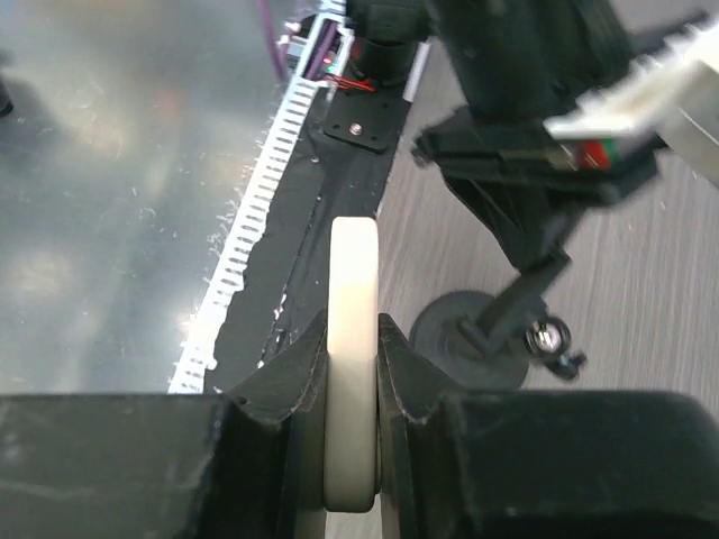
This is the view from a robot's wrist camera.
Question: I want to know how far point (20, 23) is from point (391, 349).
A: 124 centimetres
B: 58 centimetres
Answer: B: 58 centimetres

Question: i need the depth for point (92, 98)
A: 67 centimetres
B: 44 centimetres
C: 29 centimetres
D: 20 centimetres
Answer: B: 44 centimetres

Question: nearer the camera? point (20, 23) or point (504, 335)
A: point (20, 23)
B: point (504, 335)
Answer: B: point (504, 335)

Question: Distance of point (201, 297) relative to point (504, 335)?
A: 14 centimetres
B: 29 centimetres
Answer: B: 29 centimetres

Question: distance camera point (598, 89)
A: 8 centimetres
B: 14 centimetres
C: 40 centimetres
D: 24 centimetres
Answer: B: 14 centimetres

